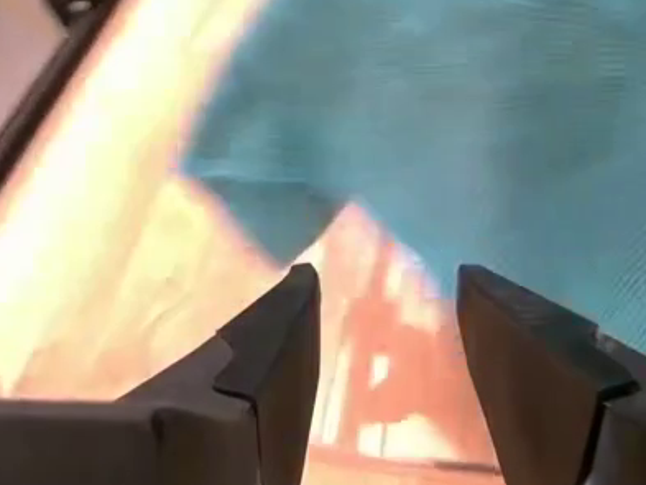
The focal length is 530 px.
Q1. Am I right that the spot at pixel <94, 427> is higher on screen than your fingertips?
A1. no

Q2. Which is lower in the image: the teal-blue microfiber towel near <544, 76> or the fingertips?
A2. the fingertips

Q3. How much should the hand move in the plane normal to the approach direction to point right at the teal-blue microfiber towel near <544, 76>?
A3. right by 4.3 centimeters, up by 4.0 centimeters

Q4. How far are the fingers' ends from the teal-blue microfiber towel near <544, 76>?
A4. 7.4 centimeters

